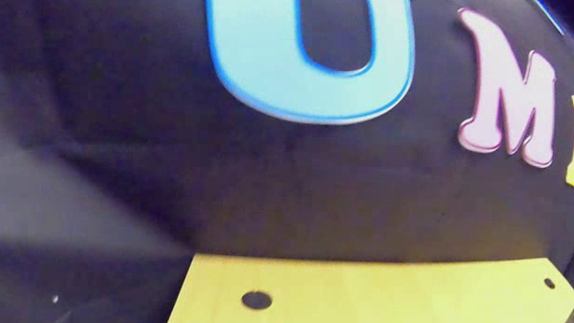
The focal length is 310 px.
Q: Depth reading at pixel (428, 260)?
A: 50.2 cm, roughly.
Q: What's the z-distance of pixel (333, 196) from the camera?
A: Somewhere near 42.0 cm.
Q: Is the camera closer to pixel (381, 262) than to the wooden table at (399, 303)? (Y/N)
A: N
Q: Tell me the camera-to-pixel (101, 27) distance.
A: Roughly 26.9 cm.
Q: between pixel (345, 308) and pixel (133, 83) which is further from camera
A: Pixel (345, 308), by depth.
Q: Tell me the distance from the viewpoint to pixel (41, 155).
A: About 32.4 cm from the camera.
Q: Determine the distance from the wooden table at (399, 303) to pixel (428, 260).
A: Roughly 14.7 cm.
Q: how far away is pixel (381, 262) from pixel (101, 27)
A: I'd say 57.8 cm.
